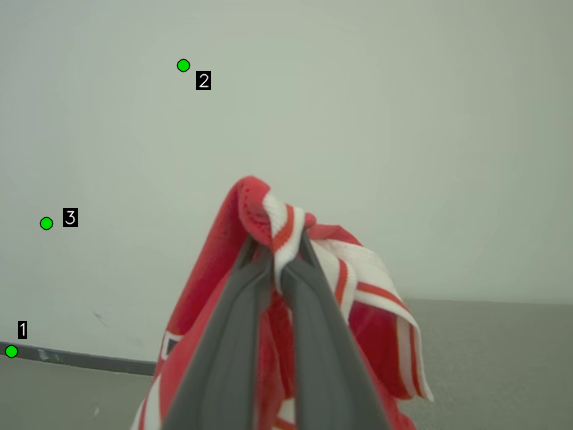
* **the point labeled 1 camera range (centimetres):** 73.9
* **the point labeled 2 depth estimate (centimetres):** 45.2
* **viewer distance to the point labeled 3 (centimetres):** 58.3
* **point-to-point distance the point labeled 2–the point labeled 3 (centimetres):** 45.4
